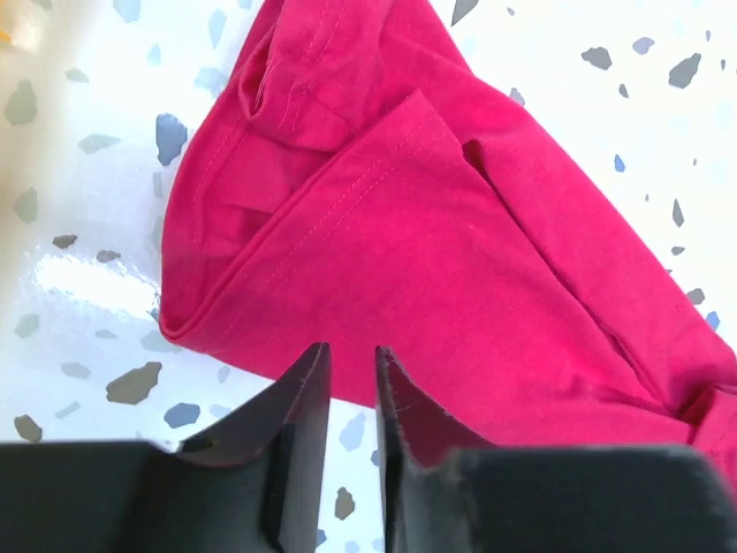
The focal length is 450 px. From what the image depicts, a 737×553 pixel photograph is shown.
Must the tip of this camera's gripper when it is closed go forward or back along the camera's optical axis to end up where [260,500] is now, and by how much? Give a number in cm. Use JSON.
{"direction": "back", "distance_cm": 10.2}

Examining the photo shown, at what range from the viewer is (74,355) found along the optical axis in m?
0.190

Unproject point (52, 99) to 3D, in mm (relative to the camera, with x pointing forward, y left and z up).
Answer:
(171, 125, 70)

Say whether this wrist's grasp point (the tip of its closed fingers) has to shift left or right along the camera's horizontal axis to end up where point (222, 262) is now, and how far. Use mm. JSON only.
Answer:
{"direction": "left", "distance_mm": 56}

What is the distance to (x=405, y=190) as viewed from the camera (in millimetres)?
203

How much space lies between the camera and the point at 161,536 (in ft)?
0.102

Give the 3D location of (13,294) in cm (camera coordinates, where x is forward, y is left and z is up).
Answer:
(18.0, 14.7, -0.6)

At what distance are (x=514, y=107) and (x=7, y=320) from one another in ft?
0.781

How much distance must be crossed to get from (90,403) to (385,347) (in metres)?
0.144

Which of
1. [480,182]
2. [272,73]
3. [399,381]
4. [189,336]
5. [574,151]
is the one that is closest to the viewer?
[399,381]

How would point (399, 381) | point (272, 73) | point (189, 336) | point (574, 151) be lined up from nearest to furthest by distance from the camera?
point (399, 381) → point (272, 73) → point (189, 336) → point (574, 151)

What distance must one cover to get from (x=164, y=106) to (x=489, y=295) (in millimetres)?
171

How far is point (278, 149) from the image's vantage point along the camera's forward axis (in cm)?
18.7

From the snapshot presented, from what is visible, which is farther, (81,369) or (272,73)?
(81,369)

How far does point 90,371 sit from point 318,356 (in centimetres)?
12.7

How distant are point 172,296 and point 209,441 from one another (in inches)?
5.14

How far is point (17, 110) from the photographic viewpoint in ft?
0.555

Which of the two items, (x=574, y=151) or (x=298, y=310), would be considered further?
(x=574, y=151)

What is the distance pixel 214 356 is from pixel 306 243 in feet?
0.217

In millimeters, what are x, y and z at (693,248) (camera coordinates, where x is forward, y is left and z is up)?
(272, -194, 20)

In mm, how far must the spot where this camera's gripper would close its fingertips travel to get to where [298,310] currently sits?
62

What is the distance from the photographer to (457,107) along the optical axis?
20.4 cm

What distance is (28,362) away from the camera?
186 millimetres

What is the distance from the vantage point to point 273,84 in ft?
0.527

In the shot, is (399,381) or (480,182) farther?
(480,182)

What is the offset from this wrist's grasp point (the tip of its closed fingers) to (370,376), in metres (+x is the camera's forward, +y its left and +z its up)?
(-0.036, -0.007, 0.001)

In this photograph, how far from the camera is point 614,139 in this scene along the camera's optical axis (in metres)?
0.242
